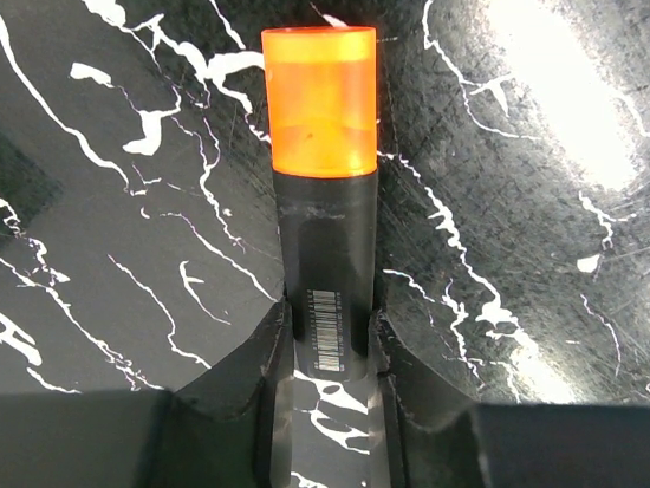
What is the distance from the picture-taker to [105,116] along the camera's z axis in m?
0.132

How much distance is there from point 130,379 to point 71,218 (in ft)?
0.232

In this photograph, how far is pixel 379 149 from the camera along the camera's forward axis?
0.411 ft

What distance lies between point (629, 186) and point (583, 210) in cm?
1.3

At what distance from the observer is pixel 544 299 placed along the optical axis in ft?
0.459

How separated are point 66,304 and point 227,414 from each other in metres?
0.133

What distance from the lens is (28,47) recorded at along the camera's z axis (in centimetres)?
12.6

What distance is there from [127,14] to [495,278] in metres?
0.124

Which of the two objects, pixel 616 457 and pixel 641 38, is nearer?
pixel 616 457

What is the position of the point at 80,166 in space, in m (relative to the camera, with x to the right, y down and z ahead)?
(-0.073, -0.023, 0.141)

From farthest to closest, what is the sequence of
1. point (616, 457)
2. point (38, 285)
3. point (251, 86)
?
point (38, 285) → point (251, 86) → point (616, 457)

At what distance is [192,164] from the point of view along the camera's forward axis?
5.33 inches

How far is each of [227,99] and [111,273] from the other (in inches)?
2.98

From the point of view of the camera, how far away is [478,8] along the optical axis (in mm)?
106

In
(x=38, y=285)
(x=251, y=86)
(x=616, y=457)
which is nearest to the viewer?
(x=616, y=457)

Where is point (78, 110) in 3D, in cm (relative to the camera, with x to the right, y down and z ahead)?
(-6.9, -3.8, 13.3)

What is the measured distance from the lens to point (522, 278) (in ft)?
0.451

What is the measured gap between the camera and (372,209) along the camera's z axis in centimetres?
12.4

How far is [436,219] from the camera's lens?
0.132 m

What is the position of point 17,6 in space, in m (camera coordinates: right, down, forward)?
(-0.079, -0.061, 0.122)

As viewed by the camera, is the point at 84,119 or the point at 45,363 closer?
the point at 84,119

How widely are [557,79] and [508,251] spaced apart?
4.8 centimetres
